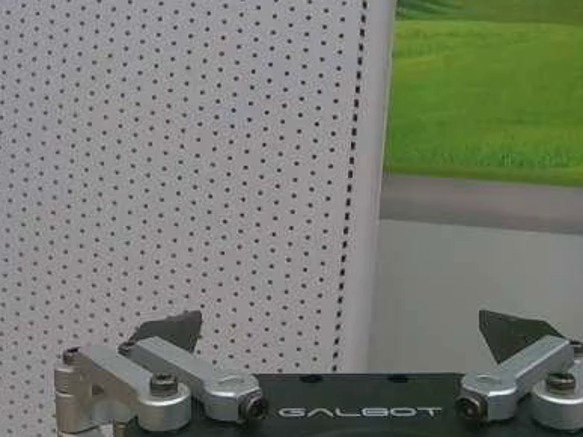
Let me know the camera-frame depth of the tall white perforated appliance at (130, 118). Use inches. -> approx. 24.2 in
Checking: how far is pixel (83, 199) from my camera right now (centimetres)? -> approx. 62.9 cm
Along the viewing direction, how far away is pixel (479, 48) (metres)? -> approx. 1.050 m
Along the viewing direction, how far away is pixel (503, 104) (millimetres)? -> approx. 1049 mm
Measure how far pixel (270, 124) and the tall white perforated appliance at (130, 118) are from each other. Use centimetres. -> approx. 14.8 cm
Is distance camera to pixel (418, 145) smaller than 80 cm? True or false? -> false
